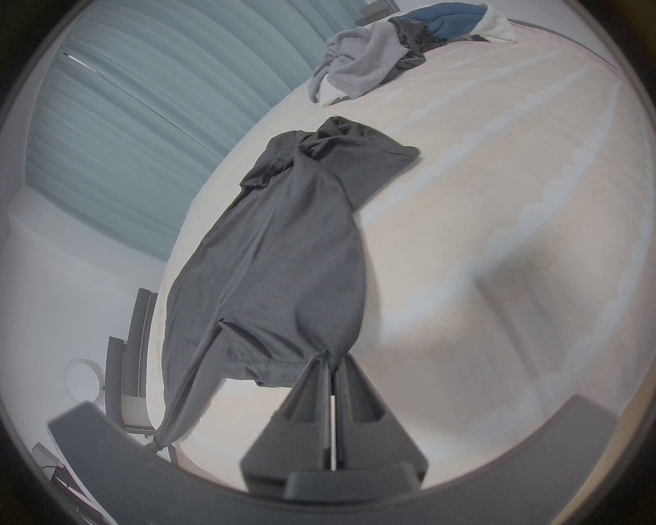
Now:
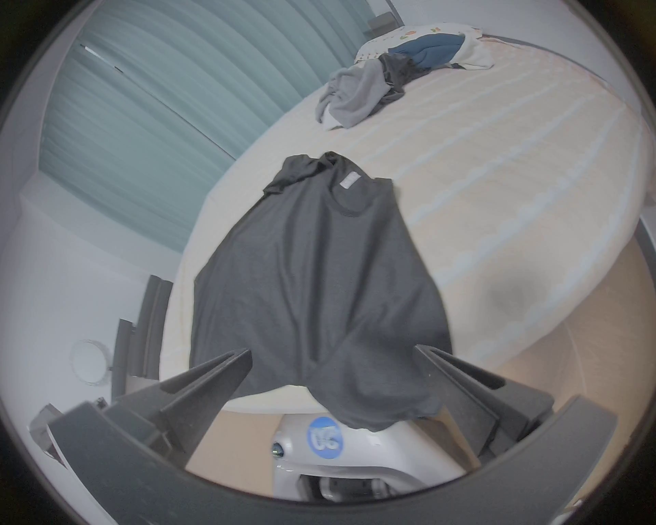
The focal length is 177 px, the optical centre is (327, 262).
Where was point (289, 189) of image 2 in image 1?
[276, 180]
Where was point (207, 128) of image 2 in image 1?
[192, 127]
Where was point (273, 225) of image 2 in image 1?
[251, 234]
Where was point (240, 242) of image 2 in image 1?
[211, 258]
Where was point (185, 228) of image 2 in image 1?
[174, 237]
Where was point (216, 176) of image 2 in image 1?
[203, 179]
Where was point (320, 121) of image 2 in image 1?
[315, 100]
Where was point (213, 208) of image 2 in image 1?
[195, 214]
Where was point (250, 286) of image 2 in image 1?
[220, 333]
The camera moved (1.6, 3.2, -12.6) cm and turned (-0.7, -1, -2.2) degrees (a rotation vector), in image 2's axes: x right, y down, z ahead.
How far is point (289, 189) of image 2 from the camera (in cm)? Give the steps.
Same point in image 1: (276, 180)
Lens distortion: too large to triangulate
Estimated depth ≈ 37.8 cm
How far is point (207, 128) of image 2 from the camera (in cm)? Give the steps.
Same point in image 1: (192, 127)
Lens distortion: too large to triangulate
Estimated depth ≈ 106.8 cm
